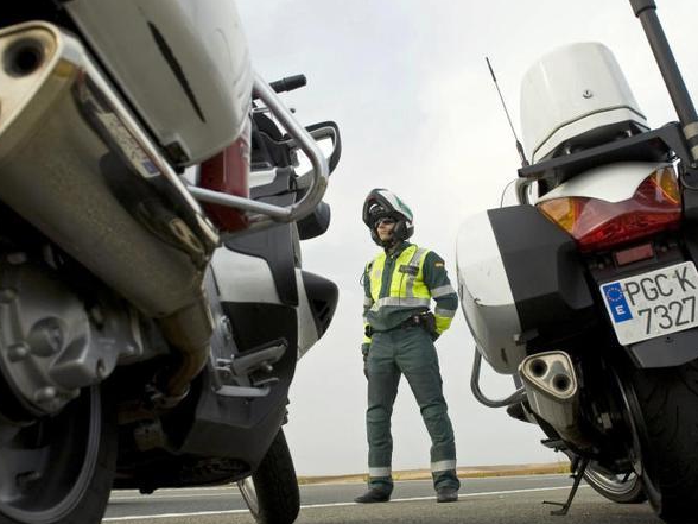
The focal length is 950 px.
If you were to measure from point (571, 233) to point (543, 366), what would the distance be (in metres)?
0.46

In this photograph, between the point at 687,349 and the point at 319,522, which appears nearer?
the point at 687,349

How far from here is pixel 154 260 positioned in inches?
60.0

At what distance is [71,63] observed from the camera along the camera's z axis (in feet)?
3.80

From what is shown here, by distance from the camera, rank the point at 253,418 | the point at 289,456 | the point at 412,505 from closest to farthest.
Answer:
1. the point at 253,418
2. the point at 289,456
3. the point at 412,505

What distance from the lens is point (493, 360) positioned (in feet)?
11.5

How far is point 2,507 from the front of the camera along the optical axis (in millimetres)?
1545

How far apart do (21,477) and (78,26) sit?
85 centimetres

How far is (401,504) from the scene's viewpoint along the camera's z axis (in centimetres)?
565

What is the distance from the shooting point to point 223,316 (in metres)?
2.57

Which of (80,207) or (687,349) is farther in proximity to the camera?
(687,349)

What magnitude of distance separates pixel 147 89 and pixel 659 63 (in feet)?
8.27

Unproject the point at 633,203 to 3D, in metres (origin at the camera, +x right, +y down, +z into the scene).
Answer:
(0.91, -0.19, 3.11)

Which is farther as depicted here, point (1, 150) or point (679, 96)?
point (679, 96)

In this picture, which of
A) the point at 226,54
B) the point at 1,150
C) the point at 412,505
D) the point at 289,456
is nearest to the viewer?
the point at 1,150

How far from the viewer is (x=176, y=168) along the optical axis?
1617mm

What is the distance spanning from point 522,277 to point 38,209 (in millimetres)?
2093

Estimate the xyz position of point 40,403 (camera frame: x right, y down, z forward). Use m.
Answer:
(-0.51, 0.24, 1.57)

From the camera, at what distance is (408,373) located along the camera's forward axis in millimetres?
6270

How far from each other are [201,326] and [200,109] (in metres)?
0.46

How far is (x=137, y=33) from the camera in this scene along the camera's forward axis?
1.40 m

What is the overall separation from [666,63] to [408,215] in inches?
132

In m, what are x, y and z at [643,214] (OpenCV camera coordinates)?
(0.94, -0.15, 3.10)
